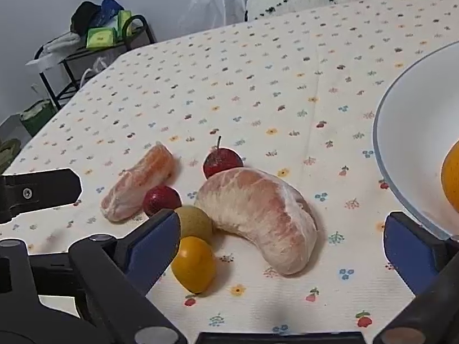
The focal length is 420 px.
Quick check: is the curved peeled pomelo segment at (x=263, y=215) narrow enough for fingers that open to 0.02 meters?
no
To bring the small yellow fruit at (x=194, y=263) to the curved peeled pomelo segment at (x=263, y=215), is the motion to the right or to the left in the image?
right
In camera terms, the target is the green-brown fruit at (x=194, y=223): what left/right, up/down and forward/back move should the curved peeled pomelo segment at (x=263, y=215) make to get there?
0.038 meters left, 0.006 meters down, 0.003 meters forward
